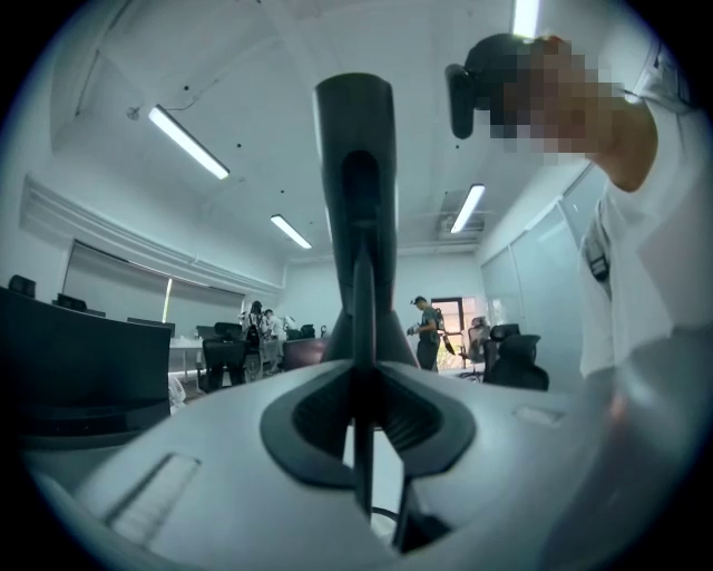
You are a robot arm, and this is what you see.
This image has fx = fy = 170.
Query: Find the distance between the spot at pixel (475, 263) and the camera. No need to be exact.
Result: approx. 362 cm
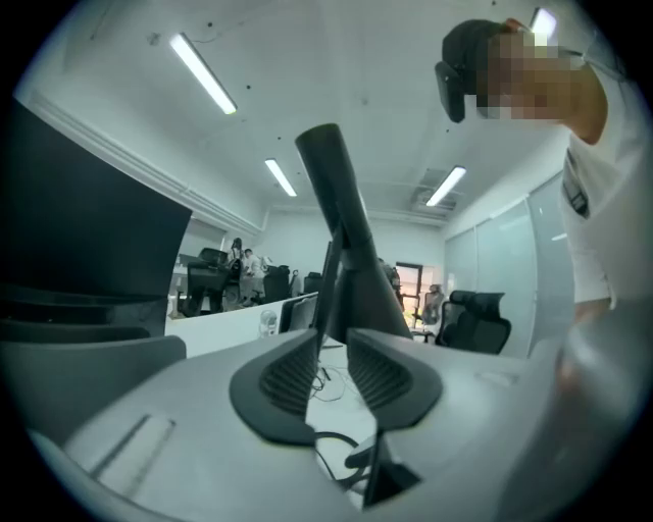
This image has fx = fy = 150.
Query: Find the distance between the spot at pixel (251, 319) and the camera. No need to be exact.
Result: approx. 95 cm
